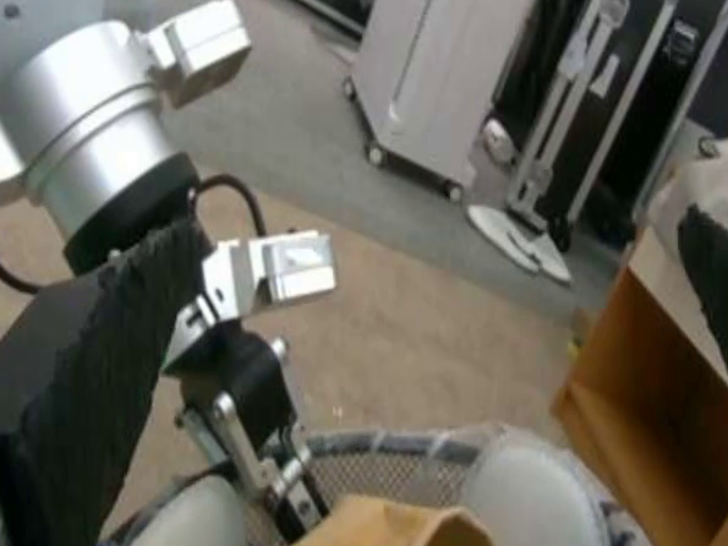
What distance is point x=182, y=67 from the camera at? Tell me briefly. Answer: That's 311 millimetres.
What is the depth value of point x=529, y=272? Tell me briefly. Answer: The camera is 1782 millimetres from point x=529, y=272.
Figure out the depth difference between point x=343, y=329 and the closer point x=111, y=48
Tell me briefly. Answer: My estimate is 801 millimetres.
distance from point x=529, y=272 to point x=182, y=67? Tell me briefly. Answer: The distance is about 1588 millimetres.
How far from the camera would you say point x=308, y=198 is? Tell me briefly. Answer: 1437 millimetres or so.
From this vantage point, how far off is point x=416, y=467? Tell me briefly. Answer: Roughly 323 millimetres from the viewpoint.
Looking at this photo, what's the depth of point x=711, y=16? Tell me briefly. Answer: Point x=711, y=16 sits about 2116 millimetres away.
